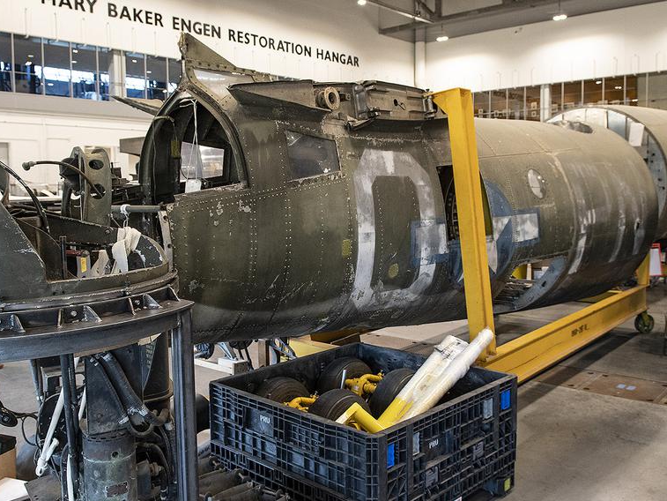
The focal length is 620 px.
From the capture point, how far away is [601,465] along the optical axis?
17.4 feet

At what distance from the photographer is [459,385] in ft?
16.8

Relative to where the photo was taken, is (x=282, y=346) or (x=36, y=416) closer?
(x=36, y=416)

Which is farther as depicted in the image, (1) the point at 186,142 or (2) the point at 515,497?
(1) the point at 186,142

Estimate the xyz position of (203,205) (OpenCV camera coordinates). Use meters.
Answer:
(-0.89, -0.30, 4.24)

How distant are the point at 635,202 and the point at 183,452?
7.41m

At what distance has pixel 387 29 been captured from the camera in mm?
29604

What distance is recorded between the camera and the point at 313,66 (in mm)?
25721

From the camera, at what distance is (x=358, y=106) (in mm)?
5265

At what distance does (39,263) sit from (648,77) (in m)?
27.3

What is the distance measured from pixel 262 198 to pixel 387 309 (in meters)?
1.73

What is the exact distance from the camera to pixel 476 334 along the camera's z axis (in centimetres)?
568

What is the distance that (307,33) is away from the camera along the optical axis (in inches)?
997

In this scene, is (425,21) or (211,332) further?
(425,21)

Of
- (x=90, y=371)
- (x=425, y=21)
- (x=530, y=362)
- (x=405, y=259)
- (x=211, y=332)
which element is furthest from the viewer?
(x=425, y=21)

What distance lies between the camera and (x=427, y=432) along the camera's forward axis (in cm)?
398

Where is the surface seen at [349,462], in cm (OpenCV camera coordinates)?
(9, 126, 367)

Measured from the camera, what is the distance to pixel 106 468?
3165mm

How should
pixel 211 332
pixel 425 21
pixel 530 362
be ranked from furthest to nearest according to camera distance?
pixel 425 21 → pixel 530 362 → pixel 211 332

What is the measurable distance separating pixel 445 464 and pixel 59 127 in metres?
16.1

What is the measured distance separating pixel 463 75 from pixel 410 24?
365 centimetres

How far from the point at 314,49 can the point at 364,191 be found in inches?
865

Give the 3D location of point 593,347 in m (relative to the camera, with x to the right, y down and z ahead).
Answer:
(3.84, 1.44, 9.13)
